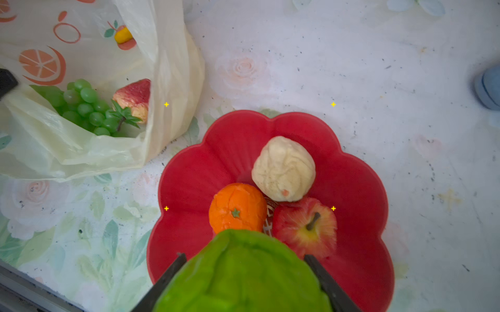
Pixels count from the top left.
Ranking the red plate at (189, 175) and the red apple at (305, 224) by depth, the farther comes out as the red plate.
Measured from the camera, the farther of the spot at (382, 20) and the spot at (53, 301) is the spot at (382, 20).
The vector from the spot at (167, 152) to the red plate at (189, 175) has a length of 7.2 cm.
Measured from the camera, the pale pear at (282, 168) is 16.7 cm away.
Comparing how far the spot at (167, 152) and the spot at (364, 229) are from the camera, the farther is the spot at (167, 152).
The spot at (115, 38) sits 31.3 cm from the camera.
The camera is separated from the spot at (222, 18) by 31.4 cm.
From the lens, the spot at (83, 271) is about 23.7 cm away.
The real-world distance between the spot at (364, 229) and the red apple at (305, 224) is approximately 7.4 cm.
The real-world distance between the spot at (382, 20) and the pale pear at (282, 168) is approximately 31.9 cm.
